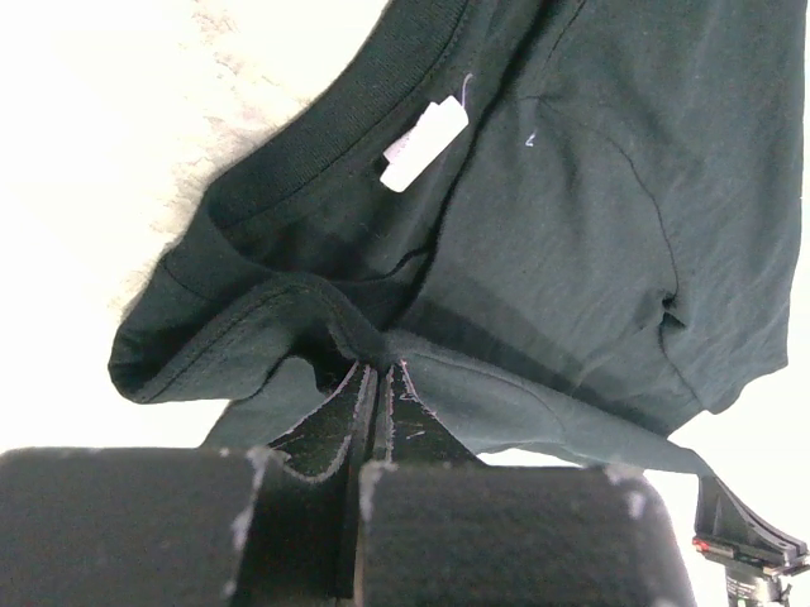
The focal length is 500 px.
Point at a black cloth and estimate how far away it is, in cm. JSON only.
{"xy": [586, 266], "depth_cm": 27.2}
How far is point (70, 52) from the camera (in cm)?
11.3
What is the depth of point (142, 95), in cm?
12.5
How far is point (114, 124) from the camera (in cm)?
12.7
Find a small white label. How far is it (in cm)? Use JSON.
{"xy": [439, 125], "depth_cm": 15.6}
